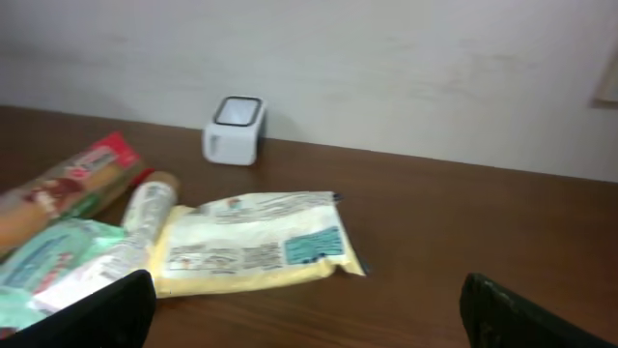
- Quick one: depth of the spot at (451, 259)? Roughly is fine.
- 37 centimeters
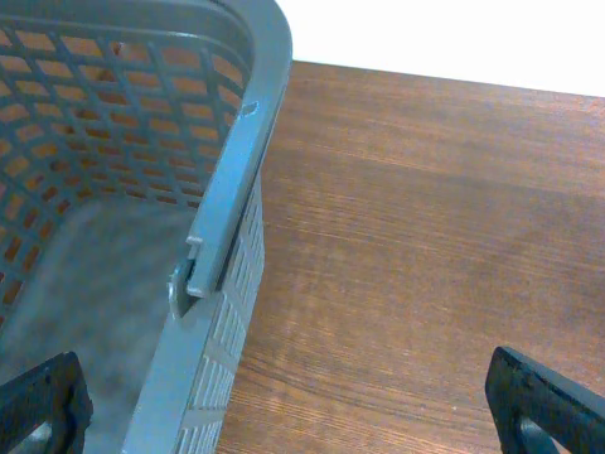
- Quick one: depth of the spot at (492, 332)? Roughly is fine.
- 40 centimeters
